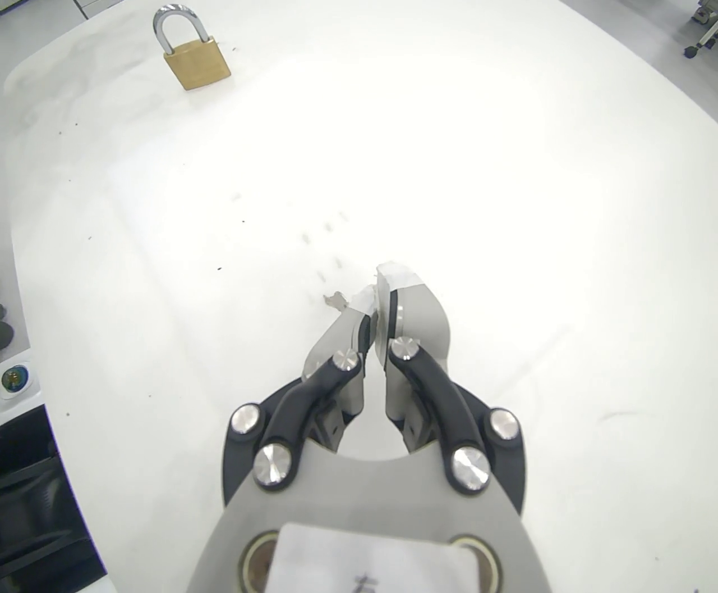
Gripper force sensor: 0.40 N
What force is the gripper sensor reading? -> The gripper force sensor reads 0.40 N.
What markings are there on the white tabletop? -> small dark specks and grey smudges
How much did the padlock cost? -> The photo doesn't show what the padlock cost, so I can't tell.
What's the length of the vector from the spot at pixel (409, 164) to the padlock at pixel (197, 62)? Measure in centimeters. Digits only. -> 21.3
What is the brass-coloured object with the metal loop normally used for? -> locking things shut
